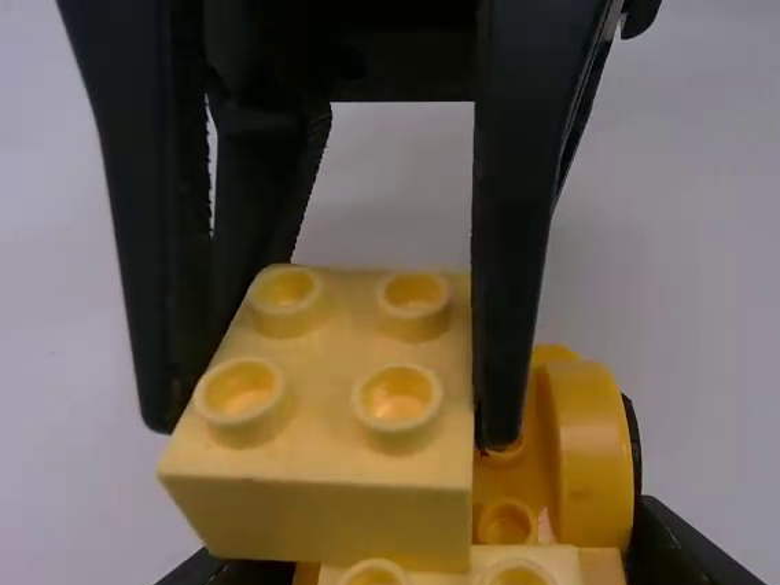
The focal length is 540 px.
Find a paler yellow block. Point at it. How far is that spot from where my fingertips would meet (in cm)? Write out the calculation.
Where the fingertips would meet: pixel (453, 529), depth ≈ 9.5 cm
Paler yellow block: pixel (322, 445), depth ≈ 5.9 cm
Ahead = object depth - fingertip depth = 5.9 - 9.5 = -3.6 cm
Right of the fingertips ≈ -1.5 cm
Down from the fingertips ≈ -2.2 cm
Distance = sqrt(ahead^2 + right^2 + down^2) = sqrt((-3.6)^2 + (-1.5)^2 + (-2.2)^2) = 4.5 cm
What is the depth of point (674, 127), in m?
0.196
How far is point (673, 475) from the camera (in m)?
0.110
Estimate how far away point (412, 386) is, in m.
0.062
